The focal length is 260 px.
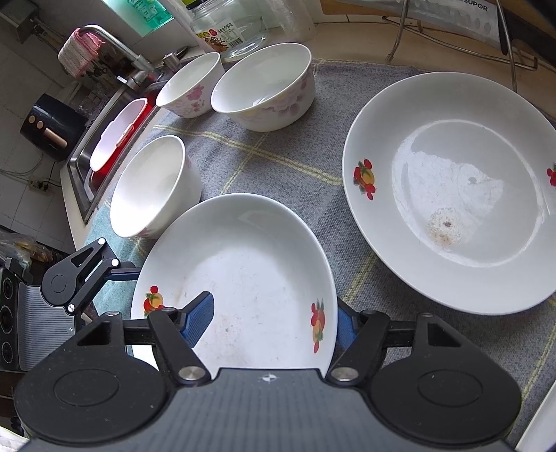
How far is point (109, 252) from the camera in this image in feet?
0.71

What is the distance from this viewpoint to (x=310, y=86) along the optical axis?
20.2cm

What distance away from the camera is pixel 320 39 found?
28.2 centimetres

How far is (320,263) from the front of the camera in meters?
0.13

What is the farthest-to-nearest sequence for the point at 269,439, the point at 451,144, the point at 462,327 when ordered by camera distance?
the point at 451,144 → the point at 462,327 → the point at 269,439

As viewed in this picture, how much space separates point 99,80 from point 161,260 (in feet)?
3.59

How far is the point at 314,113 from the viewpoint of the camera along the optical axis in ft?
0.75

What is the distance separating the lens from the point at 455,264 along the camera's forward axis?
123 mm

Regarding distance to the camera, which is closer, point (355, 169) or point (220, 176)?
point (355, 169)

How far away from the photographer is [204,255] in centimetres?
19.5

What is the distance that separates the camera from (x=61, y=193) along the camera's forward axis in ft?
4.38

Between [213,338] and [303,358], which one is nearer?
[303,358]

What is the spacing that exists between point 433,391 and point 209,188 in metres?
0.25

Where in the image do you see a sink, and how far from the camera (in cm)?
(83,164), 75.6 cm

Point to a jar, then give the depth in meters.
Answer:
(229,24), 0.292 meters

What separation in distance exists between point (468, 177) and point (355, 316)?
0.436ft

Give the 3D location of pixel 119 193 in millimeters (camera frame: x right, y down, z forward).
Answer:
(-167, -51, 251)

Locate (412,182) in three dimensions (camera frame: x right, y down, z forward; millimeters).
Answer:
(99, -39, 157)
